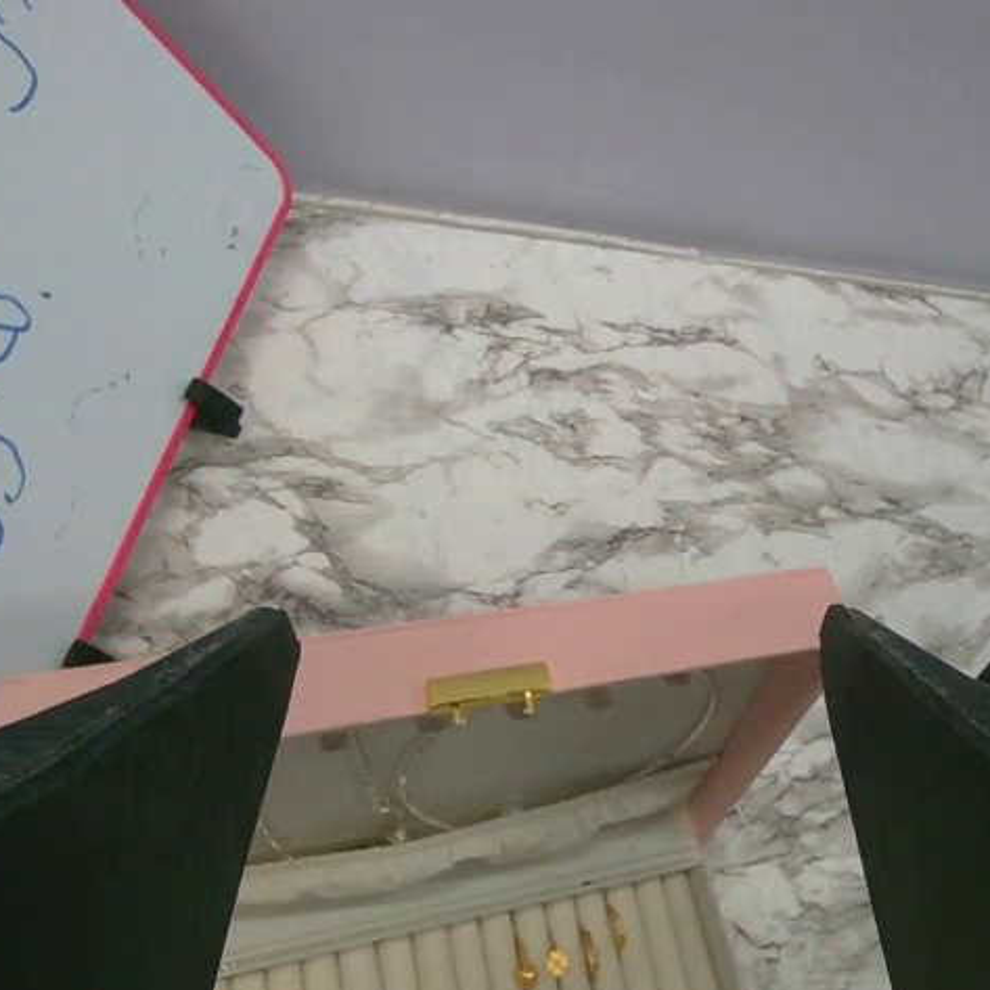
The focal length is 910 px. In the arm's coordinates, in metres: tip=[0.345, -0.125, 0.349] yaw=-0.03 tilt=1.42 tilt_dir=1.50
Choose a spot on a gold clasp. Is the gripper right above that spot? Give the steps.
Gold clasp: pixel (490, 687)
Spot straight below the gripper: (424, 863)
Offset right in the picture ≈ 0.003 m
Offset up in the picture ≈ 0.024 m
Picture right, in the arm's axes = (cos(yaw), sin(yaw)) = (cos(-0.03), sin(-0.03)) = (1.000, -0.030)
Picture up, in the arm's axes = (-sin(yaw), cos(yaw)) = (0.030, 1.000)
Move = offset right × picture right + offset up × picture up = 0.003 × (1.000, -0.030) + 0.024 × (0.030, 1.000) = (0.004, 0.024) m
Goal = tip + move = (0.345, -0.125) + (0.004, 0.024) = (0.349, -0.101) m
Distance to move = √(0.004² + 0.024²) = 0.024 m
Lined up (within 0.02 m)? 0.024 ≥ 0.02, so no
